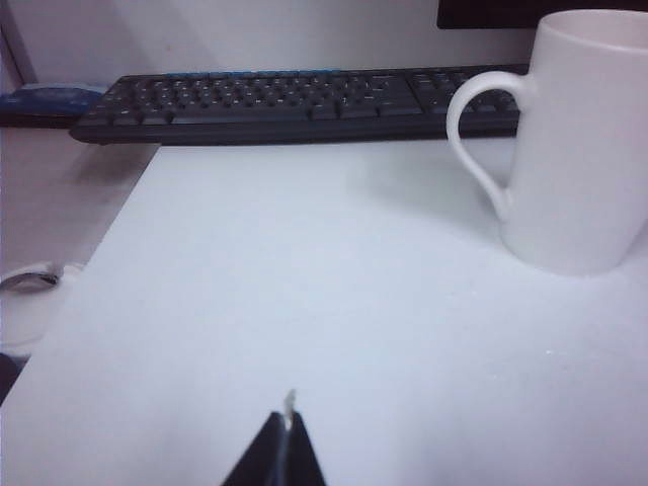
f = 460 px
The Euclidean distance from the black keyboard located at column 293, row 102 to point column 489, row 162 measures 174 millimeters.
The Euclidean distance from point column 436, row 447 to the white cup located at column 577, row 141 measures 152 millimeters.
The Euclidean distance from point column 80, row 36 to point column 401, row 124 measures 438 millimeters.
